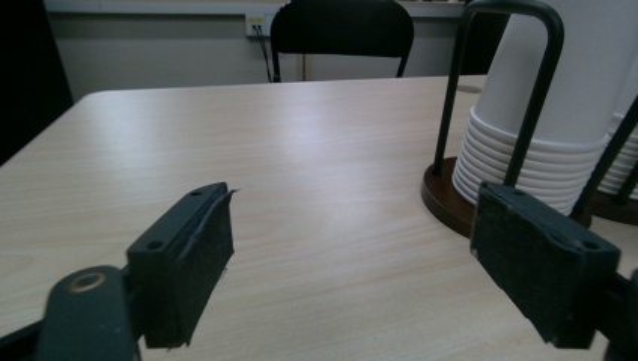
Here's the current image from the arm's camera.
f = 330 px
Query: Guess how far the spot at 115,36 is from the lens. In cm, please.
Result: 127.2 centimeters
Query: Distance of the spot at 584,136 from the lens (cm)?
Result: 17.1 centimeters
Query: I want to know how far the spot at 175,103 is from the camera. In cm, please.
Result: 41.6 centimeters
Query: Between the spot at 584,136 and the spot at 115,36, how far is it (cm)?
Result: 154.7 centimeters
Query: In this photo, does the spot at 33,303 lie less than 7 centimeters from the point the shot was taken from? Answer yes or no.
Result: no
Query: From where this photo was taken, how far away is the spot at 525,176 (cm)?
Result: 18.4 centimeters
